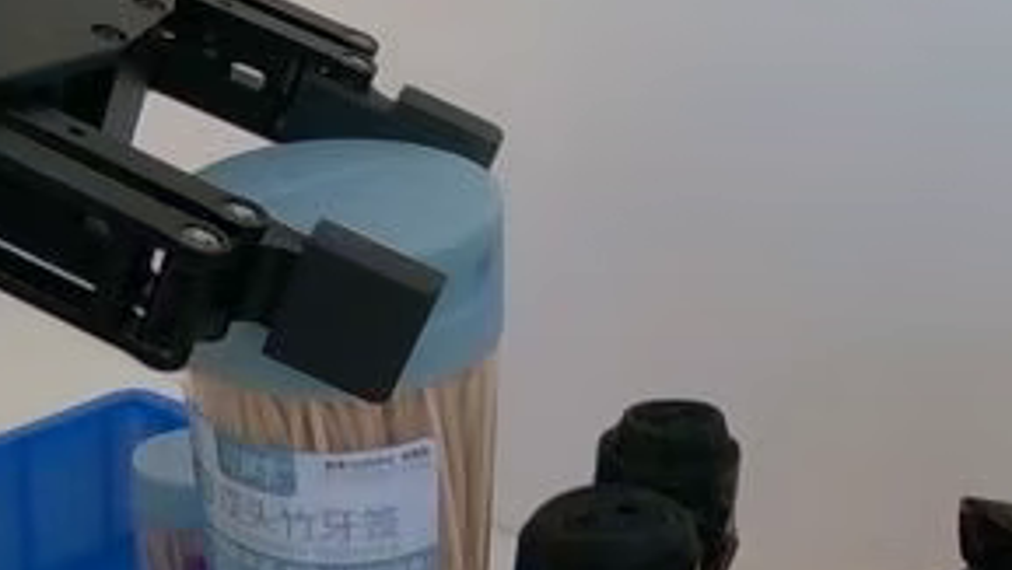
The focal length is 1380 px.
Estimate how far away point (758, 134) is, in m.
0.518
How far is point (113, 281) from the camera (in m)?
0.163
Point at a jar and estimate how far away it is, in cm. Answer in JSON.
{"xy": [348, 505], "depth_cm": 19.8}
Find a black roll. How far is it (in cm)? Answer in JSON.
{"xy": [611, 554], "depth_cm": 31.4}
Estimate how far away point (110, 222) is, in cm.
15.9
